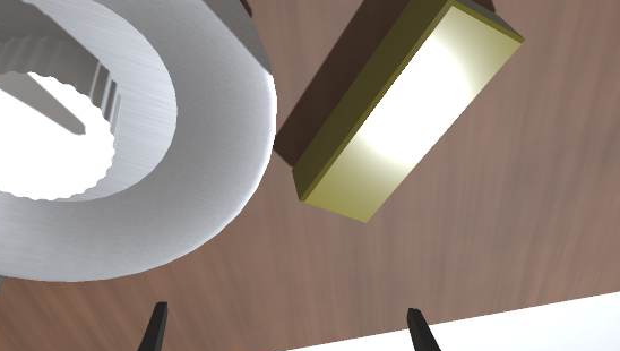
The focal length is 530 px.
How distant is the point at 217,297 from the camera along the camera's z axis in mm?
271

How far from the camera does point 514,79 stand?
0.21m

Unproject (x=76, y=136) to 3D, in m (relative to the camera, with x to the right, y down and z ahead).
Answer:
(-0.075, -0.012, 0.162)

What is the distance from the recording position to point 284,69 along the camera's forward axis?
19.2cm

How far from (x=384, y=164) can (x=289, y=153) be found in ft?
0.13

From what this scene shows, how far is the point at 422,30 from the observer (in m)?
0.17

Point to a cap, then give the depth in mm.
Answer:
(36,118), 155 mm

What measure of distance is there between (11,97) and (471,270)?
0.770ft

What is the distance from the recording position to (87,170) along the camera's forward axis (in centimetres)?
17.1

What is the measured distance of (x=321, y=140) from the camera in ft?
0.68

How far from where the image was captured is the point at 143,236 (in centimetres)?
21.6

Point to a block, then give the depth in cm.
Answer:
[403,101], 18.4 cm

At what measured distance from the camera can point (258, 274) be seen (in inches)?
10.40

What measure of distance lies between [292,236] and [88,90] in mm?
124

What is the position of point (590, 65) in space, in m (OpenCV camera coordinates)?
(0.107, -0.043, 0.216)

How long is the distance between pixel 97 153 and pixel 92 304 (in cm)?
12.3
